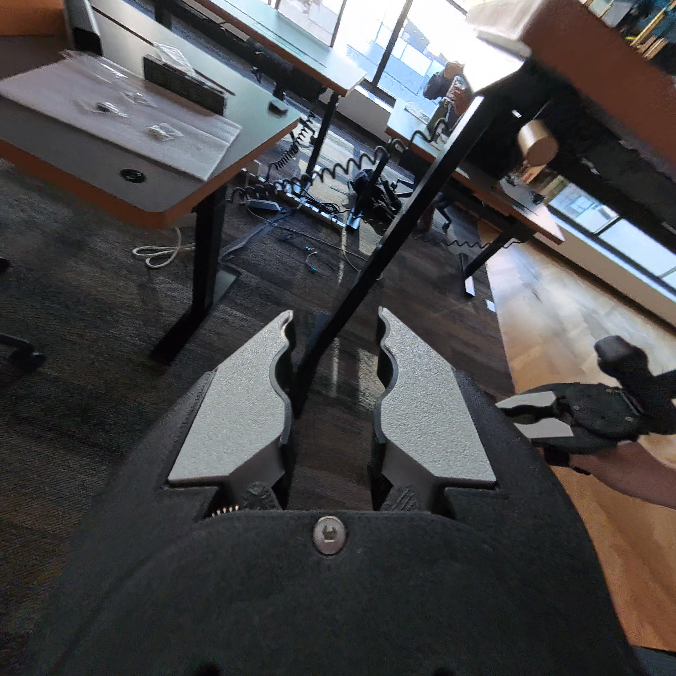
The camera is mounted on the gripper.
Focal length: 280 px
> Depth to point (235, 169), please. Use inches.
24.3
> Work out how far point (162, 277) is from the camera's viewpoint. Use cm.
117.7
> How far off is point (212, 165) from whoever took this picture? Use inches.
21.7
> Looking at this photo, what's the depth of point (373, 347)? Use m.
1.469
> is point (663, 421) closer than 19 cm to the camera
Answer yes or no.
No
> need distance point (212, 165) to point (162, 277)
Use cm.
79.5
